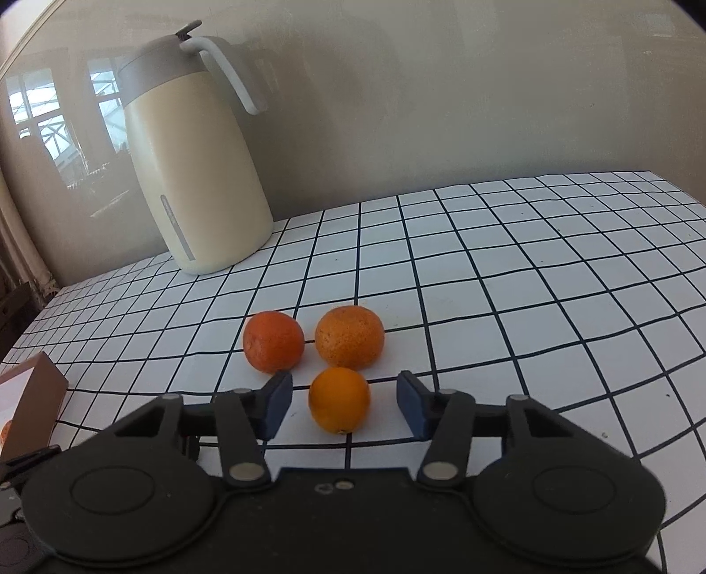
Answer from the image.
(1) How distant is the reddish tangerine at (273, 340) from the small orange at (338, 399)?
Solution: About 5.9 cm
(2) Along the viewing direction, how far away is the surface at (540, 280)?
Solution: About 20.7 cm
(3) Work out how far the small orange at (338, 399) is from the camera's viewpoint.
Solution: About 14.6 cm
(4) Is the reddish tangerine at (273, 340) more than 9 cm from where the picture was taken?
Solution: Yes
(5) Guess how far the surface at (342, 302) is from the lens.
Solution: About 24.5 cm
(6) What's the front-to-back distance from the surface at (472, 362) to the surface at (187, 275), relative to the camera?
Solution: About 18.8 cm
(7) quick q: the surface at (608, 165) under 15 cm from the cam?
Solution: No
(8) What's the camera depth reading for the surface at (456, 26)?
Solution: About 27.6 cm
